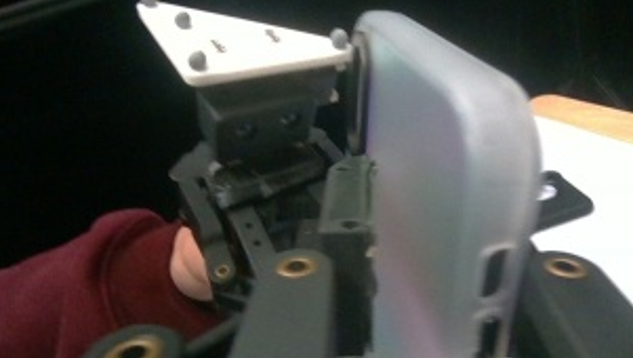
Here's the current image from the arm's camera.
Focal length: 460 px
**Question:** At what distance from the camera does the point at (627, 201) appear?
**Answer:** 0.393m

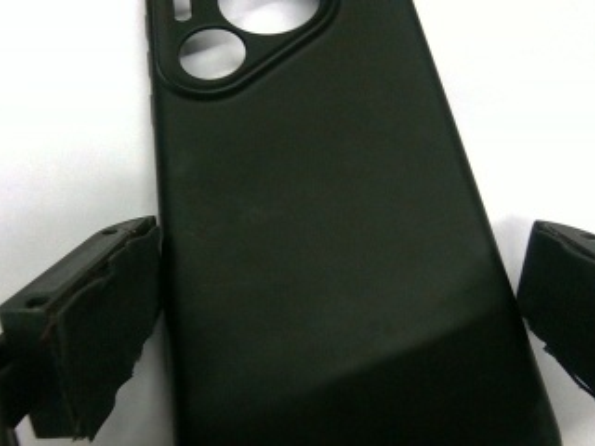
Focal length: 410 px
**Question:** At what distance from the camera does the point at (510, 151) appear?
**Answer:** 0.111m

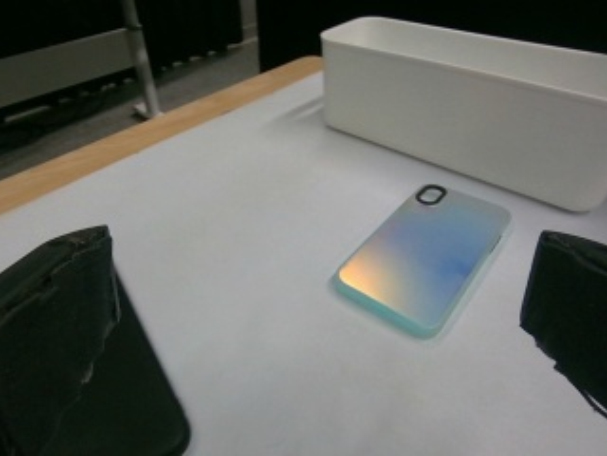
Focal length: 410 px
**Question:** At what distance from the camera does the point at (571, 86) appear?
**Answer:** 0.367m

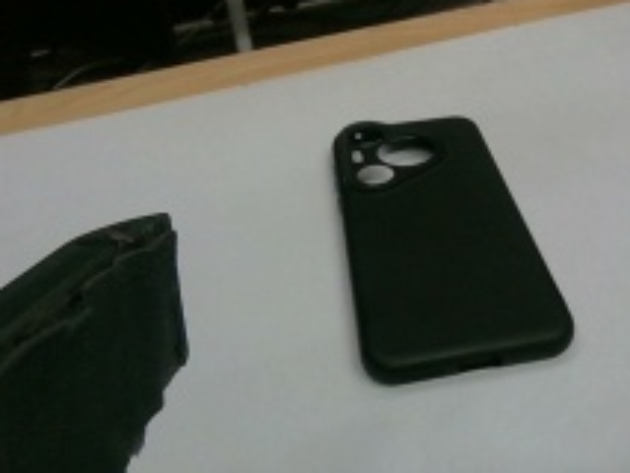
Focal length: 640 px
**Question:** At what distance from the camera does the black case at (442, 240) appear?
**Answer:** 0.261m

